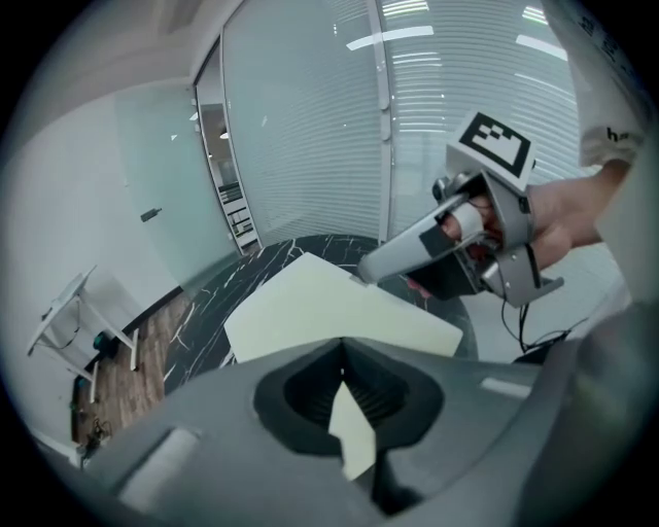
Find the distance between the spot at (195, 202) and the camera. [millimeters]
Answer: Maybe 1303 millimeters.
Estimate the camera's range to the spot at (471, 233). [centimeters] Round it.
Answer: Depth: 9 centimeters.
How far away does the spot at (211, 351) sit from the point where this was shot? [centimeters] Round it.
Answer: It's about 27 centimeters away.
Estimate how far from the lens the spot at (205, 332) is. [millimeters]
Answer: Approximately 307 millimeters.
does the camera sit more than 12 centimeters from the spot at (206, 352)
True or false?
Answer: true
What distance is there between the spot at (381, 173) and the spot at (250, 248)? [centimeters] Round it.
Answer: Somewhere around 224 centimeters.
